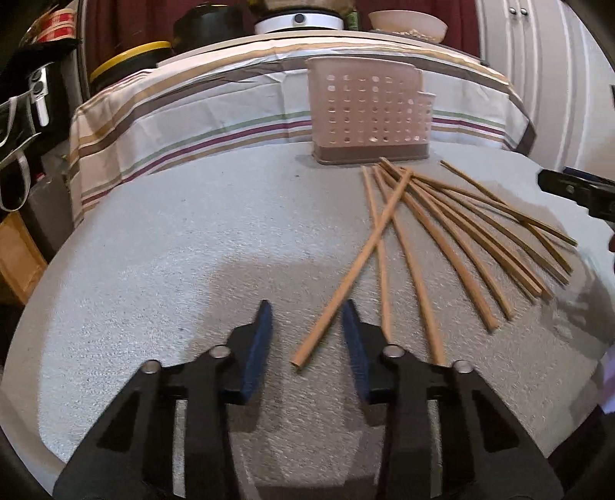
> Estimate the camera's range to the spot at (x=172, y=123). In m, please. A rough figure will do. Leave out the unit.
0.41
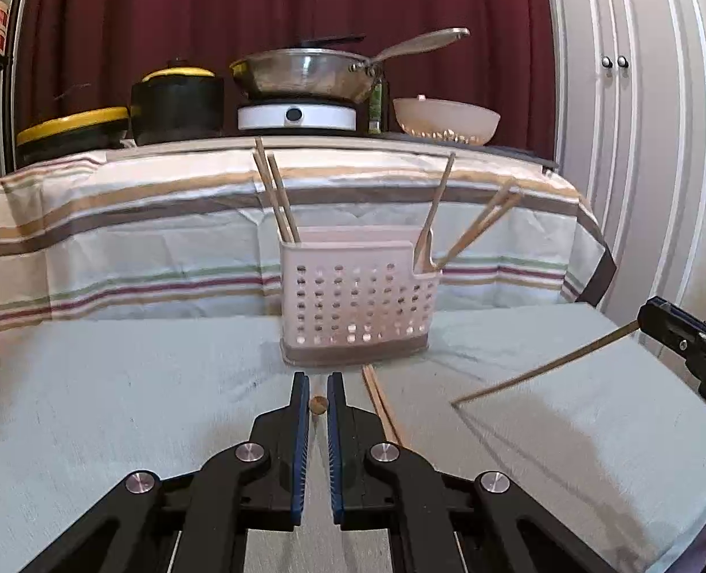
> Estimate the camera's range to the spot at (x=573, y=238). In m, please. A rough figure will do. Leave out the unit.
0.63
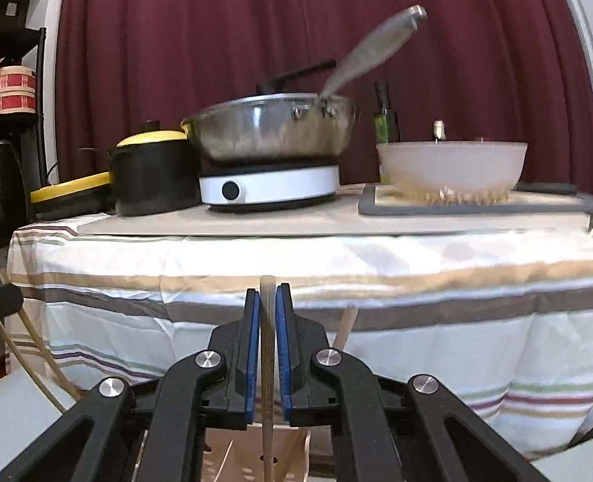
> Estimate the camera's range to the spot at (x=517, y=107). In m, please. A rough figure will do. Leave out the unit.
0.63
